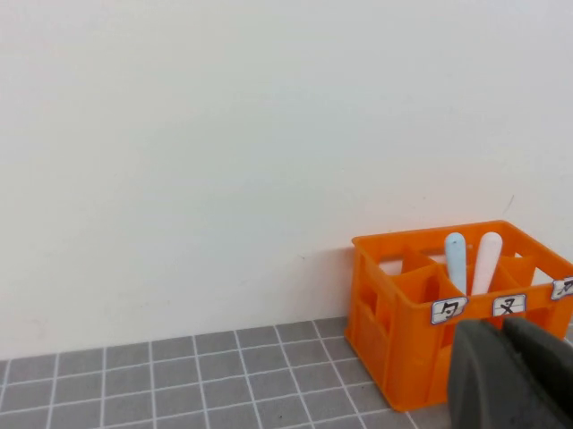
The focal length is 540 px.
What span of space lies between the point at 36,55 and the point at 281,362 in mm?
399

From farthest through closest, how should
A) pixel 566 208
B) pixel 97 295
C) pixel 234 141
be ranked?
pixel 566 208
pixel 97 295
pixel 234 141

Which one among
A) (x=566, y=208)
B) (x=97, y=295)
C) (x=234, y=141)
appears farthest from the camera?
(x=566, y=208)

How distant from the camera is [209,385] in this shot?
582 millimetres

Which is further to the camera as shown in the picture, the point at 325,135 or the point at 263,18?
the point at 325,135

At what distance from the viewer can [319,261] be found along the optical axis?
651 millimetres

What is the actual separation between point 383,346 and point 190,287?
0.747ft

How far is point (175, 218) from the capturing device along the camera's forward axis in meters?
0.583

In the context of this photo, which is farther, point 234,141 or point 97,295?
point 97,295

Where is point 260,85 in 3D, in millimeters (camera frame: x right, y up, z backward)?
(-22, 138, -539)

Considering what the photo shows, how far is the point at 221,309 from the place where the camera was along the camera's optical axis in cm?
65.1

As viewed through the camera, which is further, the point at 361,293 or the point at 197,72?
the point at 361,293

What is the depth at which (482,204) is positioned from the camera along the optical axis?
2.188 feet

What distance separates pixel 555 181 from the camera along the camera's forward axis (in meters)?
0.677

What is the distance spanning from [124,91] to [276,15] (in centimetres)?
16.1

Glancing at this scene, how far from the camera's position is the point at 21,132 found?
0.511 m

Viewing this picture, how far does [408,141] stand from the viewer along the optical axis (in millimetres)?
606

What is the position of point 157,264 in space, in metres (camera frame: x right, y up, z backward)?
(-0.140, -0.047, -0.604)

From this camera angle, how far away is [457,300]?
498 millimetres

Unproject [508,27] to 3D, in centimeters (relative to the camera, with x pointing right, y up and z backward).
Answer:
(23.7, 20.6, -57.2)

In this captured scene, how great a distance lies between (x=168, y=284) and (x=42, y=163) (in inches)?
7.41

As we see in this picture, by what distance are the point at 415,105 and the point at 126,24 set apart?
0.305m

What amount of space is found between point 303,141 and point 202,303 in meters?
0.226
